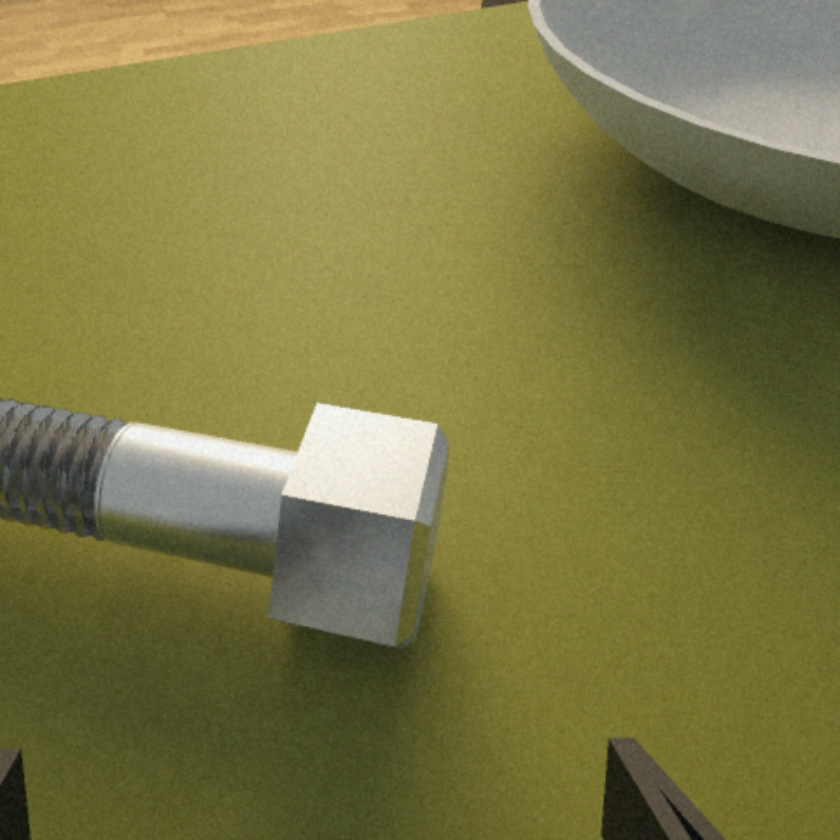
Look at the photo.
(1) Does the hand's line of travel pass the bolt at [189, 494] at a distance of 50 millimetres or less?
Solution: Yes
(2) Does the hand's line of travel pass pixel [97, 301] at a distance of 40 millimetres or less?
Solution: No
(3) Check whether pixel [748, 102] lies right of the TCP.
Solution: Yes
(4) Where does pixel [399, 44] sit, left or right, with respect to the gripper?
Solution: Right
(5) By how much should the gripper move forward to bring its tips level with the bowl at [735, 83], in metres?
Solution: Roughly 0.192 metres
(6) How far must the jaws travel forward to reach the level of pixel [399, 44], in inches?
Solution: Roughly 9.4 inches
